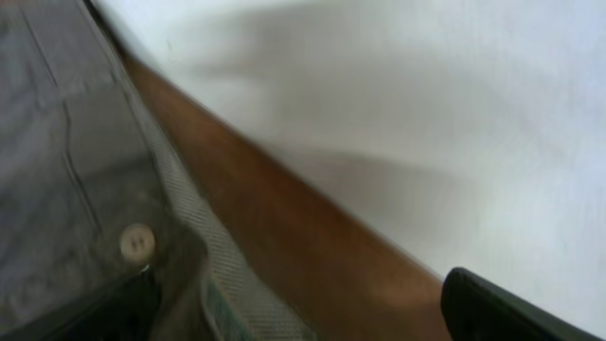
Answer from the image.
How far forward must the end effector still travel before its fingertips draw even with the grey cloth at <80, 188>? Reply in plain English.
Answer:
Approx. 7.3 cm.
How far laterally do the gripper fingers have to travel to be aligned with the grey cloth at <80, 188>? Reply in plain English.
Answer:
Best guess: 11.9 cm left.
